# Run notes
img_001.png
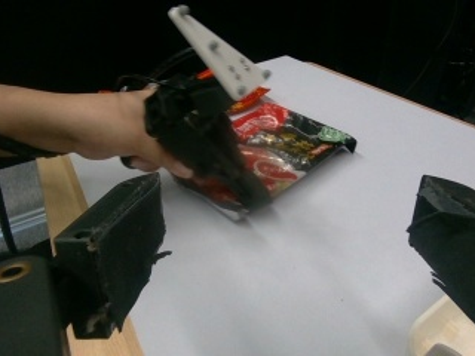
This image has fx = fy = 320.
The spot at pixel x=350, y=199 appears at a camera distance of 347 mm.
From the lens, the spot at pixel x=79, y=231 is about 66 mm away.
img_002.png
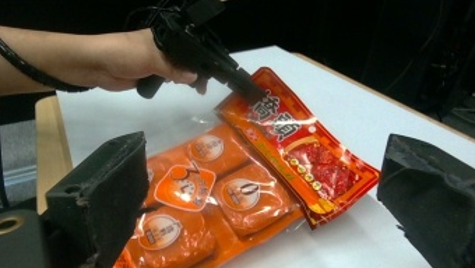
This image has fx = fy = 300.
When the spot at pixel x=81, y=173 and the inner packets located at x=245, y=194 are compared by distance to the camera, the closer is the spot at pixel x=81, y=173.
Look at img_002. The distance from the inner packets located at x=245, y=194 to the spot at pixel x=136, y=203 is 213 mm.
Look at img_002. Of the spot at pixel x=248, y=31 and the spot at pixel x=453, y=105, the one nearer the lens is the spot at pixel x=248, y=31.
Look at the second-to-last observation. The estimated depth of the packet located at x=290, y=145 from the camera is 404 mm.
